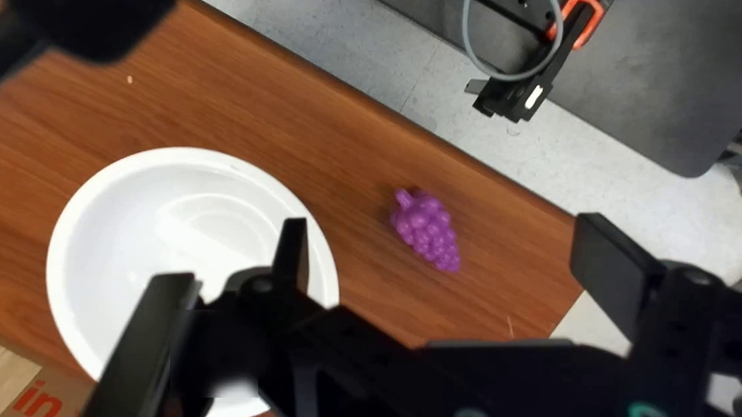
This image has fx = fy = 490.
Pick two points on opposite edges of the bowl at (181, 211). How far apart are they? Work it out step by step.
Actual size ≈ 19.4 cm
Edges: (47, 288), (305, 207)
Size in the image = √((305 − 47)² + (288 − 207)²) = 270 px
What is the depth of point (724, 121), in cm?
40.5
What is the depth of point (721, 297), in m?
0.110
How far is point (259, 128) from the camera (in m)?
0.391
